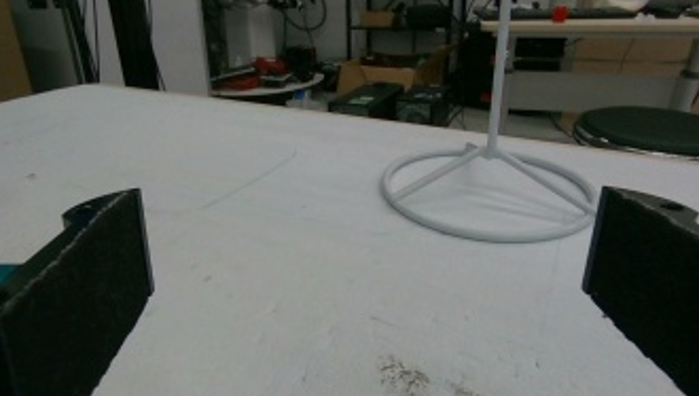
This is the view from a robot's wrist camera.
Looking through the camera, pixel (58,62) is about 205.9 centimeters away.
Of pixel (454,289) and pixel (28,66), the one with the larger depth is pixel (28,66).
Comparing pixel (445,3) and pixel (193,250), the smaller distance from the camera belongs to pixel (193,250).
The camera sees pixel (471,329) at a depth of 19.6 centimeters.
